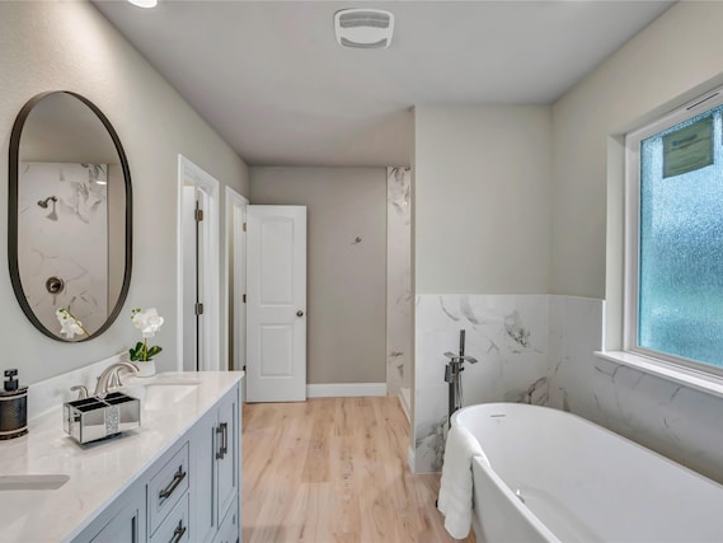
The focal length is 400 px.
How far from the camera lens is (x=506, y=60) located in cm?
218

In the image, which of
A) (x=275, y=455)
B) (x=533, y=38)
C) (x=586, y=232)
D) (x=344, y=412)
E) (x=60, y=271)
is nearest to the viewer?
(x=60, y=271)

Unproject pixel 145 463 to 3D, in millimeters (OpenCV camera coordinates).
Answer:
(-568, 506, 1078)

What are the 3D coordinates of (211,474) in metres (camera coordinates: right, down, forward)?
(-0.61, 0.83, 1.66)

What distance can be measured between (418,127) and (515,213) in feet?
2.96

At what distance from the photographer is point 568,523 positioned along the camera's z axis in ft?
6.01

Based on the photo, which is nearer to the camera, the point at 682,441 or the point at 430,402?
the point at 682,441

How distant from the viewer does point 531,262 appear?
2.78 m

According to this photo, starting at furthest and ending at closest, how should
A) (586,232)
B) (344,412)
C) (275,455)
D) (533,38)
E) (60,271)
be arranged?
(344,412) → (275,455) → (586,232) → (533,38) → (60,271)

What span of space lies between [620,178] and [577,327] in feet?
2.96

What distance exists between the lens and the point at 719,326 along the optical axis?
5.25ft

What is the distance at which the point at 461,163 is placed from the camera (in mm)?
2776

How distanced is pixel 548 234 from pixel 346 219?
2.26m

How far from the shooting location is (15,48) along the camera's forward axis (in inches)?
53.2

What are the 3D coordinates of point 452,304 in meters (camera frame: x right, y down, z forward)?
(0.64, 0.23, 2.76)

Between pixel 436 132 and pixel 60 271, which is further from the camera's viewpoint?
pixel 436 132

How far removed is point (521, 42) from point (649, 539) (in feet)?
7.45

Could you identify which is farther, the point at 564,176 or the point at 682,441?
the point at 564,176

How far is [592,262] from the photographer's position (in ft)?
7.51

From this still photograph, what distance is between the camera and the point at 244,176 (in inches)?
167

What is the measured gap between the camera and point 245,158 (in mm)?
4129

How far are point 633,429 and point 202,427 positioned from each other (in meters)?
1.99

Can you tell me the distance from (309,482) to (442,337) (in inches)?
51.8
